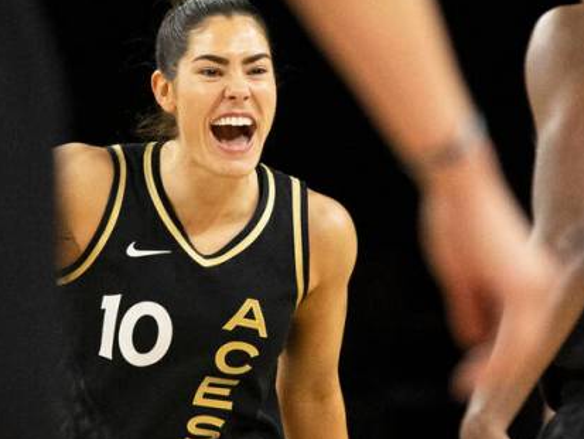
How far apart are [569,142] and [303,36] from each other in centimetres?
2021

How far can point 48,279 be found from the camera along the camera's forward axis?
9.93 feet

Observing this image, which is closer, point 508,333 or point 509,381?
point 508,333

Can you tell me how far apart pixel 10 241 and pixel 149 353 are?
5.53 m

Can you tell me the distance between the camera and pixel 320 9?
3.10 metres

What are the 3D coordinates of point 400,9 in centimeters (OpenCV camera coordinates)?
(8, -16, 308)

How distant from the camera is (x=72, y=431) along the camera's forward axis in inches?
331

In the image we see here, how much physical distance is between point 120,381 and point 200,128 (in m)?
0.91

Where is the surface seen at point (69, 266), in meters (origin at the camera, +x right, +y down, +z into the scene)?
(-0.46, 0.10, 8.61)

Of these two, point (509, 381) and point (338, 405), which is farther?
point (338, 405)

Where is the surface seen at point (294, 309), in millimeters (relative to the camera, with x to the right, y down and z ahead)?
(6, 194, 8944)

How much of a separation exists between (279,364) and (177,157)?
20.0 inches

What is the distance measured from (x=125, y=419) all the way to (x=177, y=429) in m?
0.14

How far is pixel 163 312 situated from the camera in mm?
8543

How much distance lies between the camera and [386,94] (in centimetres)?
312

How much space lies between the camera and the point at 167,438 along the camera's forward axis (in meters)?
8.43

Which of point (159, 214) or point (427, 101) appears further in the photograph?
point (159, 214)

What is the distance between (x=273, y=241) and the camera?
29.2ft

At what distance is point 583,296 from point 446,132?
3.55 m

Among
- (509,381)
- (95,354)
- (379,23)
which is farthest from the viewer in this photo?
(95,354)

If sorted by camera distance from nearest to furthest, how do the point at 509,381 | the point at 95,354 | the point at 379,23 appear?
the point at 379,23
the point at 509,381
the point at 95,354

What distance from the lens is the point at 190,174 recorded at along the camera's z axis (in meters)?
8.95

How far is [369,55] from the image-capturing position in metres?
3.10
